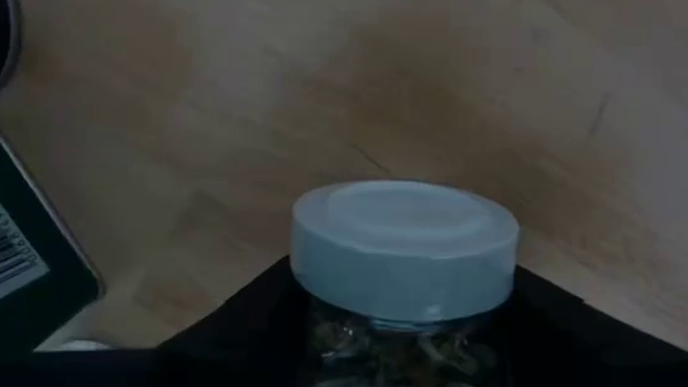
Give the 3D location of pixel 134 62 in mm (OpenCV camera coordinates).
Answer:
(-54, -33, 106)

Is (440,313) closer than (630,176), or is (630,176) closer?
(440,313)

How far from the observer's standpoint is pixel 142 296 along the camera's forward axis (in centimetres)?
12.6

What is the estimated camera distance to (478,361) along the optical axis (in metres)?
0.07

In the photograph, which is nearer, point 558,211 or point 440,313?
point 440,313

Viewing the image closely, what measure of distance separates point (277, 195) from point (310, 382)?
2.03 inches

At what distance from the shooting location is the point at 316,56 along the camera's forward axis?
0.330 feet

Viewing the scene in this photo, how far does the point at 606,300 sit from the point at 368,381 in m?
0.08

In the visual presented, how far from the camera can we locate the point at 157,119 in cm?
11.0

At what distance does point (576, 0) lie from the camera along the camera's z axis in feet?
0.30

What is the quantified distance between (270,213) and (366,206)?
3.9 centimetres

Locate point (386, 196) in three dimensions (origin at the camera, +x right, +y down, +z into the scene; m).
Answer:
(0.009, 0.001, 0.090)

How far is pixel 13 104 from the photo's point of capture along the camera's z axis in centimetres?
11.3

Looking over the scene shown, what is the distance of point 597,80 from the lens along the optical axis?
0.10 m

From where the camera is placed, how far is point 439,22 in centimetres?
9.5

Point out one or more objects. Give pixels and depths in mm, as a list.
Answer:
- white-lidded jar [402,251]: 69 mm

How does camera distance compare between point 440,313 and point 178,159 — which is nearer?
point 440,313

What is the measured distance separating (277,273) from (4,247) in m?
0.07
